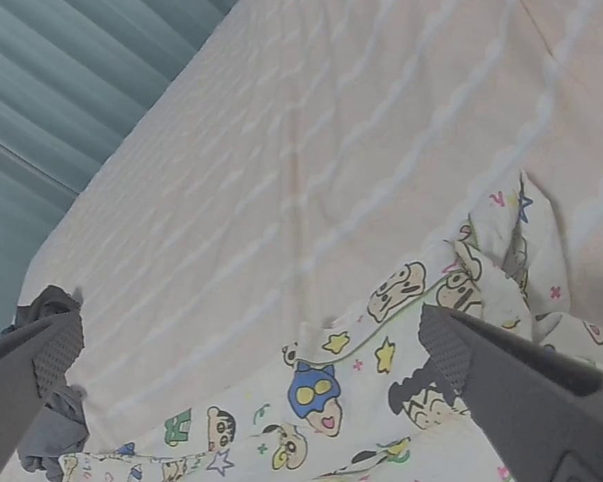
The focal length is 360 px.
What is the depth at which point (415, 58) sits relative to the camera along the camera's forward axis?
347 mm

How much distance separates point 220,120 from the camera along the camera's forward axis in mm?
682

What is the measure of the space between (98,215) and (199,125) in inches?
19.84

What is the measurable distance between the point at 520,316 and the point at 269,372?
0.699ft

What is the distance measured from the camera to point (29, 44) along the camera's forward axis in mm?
1118

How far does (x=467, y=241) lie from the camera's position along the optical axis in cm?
22.5

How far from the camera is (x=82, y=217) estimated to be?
1141mm

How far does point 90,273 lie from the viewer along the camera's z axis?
31.82 inches

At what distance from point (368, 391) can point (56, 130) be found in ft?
5.78

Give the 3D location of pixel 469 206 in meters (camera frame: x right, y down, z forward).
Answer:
(0.131, -0.021, 0.276)

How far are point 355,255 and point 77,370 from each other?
1.913 ft

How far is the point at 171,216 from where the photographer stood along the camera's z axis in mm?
637

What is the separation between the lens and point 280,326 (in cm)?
35.7

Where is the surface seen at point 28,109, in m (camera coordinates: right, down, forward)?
(-1.246, -0.539, 1.281)

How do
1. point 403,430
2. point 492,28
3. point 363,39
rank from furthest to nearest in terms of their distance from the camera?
point 363,39 → point 492,28 → point 403,430

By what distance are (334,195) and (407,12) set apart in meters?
0.23

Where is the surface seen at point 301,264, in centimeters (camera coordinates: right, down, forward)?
(0.0, 2.3, 37.1)

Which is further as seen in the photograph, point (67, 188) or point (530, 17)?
point (67, 188)

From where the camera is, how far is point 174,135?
2.805 ft

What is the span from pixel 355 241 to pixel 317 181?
98 mm

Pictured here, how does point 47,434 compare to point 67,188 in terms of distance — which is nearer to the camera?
point 47,434

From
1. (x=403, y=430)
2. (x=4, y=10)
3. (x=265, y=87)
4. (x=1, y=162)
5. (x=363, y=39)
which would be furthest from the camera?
(x=1, y=162)

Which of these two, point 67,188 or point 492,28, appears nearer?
point 492,28
